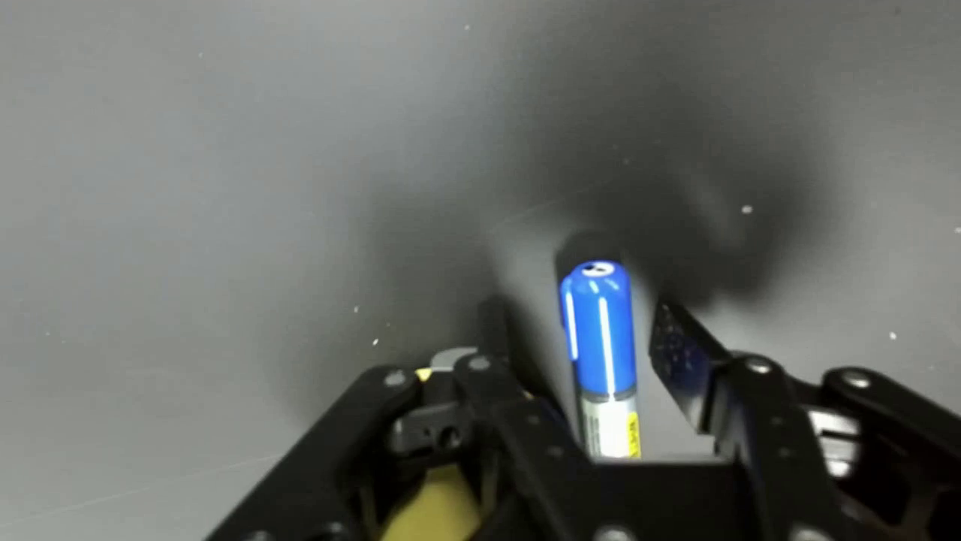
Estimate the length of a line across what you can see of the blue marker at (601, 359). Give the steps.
Physical size ≈ 1.9 cm
Edges: (573, 362), (635, 357)
Apparent size = sqrt((635 - 573)^2 + (362 - 357)^2) = 62 px
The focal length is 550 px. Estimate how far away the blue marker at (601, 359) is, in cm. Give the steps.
Depth = focal length * physical size / apparent size = 550 * 1.9 / 62 = 16.9 cm
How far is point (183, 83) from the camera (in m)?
0.16
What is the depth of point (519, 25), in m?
0.15
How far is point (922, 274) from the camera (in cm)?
16.2
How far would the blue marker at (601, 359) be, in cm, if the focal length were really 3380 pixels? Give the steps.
Depth = focal length * physical size / apparent size = 3380 * 1.9 / 62 = 103.6 cm
